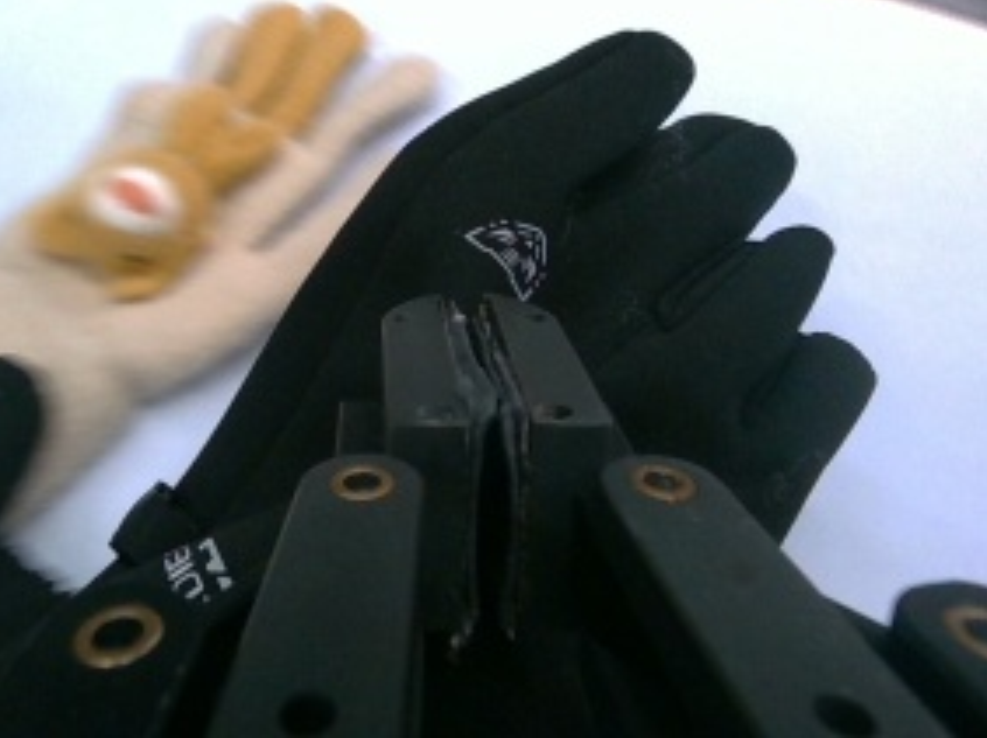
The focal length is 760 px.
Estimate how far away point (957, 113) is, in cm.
24.8
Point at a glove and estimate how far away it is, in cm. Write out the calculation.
Location: (127, 281)
Edge pixels: (81, 170), (236, 350)
Size in the image = sqrt((236 - 81)^2 + (350 - 170)^2) = 238 px
Real size: about 6.7 cm
Distance from the camera = focal length * real size / size in the image = 760 * 6.7 / 238 = 21.4 cm
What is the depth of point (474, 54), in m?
0.276
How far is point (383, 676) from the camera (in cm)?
5.0
